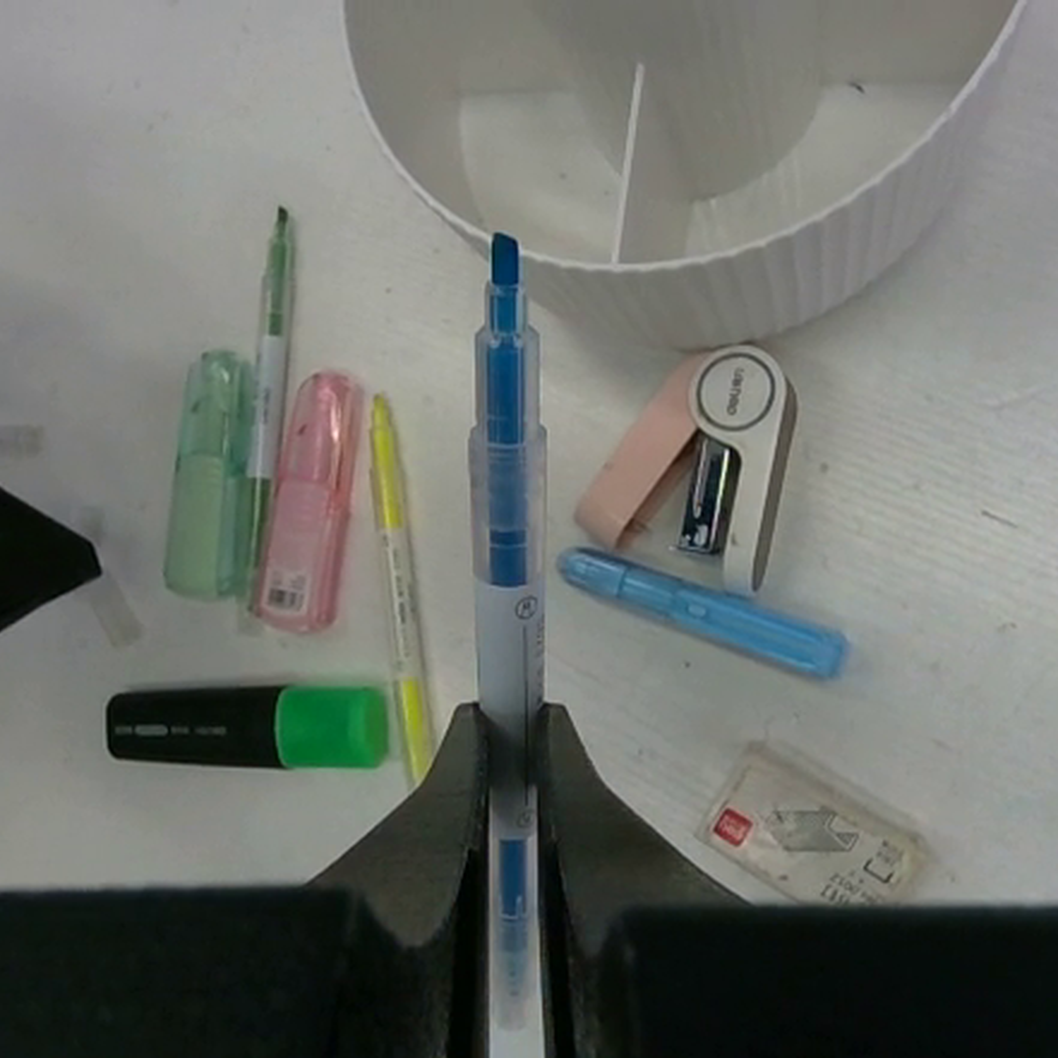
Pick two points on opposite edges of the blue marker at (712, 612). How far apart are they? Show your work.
Real span ≈ 8.3 cm
Edge pixels: (562, 555), (842, 662)
Span in pixels = √((842 − 562)² + (662 − 555)²) = 300 px
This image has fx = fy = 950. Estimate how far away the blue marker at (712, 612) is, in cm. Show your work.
Distance = focal length × real span / span in pixels = 950 × 8.3 / 300 = 26.3 cm
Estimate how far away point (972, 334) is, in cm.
25.8
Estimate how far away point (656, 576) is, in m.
0.27
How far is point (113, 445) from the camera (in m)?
0.34
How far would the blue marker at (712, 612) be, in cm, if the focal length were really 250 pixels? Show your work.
Distance = focal length × real span / span in pixels = 250 × 8.3 / 300 = 6.9 cm
